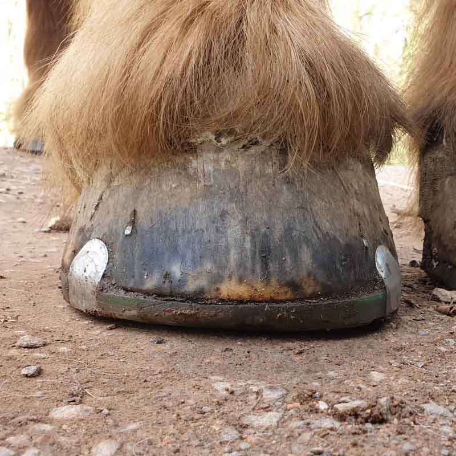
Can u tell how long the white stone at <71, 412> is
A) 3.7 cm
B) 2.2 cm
B
